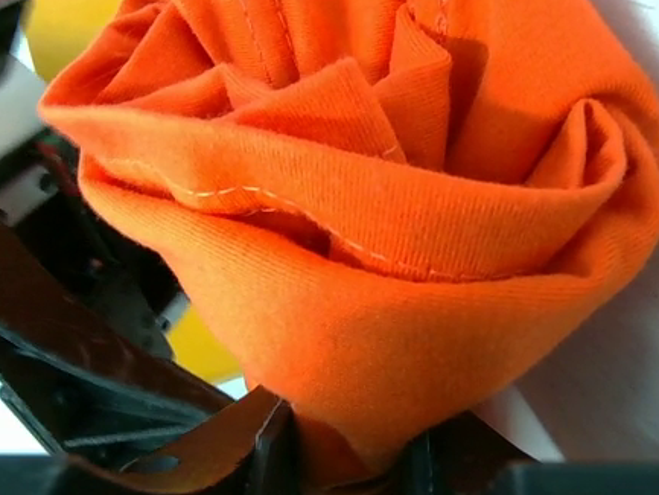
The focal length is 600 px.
(1) Which one is deeper in the image, the surface at (12,220) or the surface at (254,468)?
Solution: The surface at (12,220).
(2) How far into the scene is the surface at (286,111), counting from the camera?
Solution: That's 7.8 cm.
(3) Report the depth value at the surface at (116,154).
Solution: Somewhere near 8.1 cm.
(4) How far off is the surface at (197,113) from whoever took this picture?
Solution: Looks like 8.7 cm.
(5) Less than 4 cm between the lens and the surface at (394,110)? Reply YES or NO.
Solution: NO
